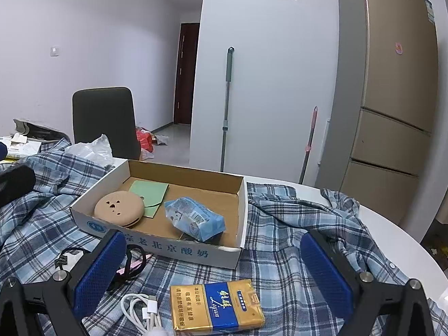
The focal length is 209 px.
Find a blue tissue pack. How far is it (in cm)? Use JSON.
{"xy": [196, 219], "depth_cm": 24.5}
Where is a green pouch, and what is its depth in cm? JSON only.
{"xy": [149, 194], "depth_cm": 35.8}
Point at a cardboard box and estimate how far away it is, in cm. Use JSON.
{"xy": [157, 244], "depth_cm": 23.3}
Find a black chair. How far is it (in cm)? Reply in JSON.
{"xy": [105, 122], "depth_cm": 100.6}
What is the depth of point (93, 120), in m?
0.966
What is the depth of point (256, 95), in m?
1.283
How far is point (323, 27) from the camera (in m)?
0.982
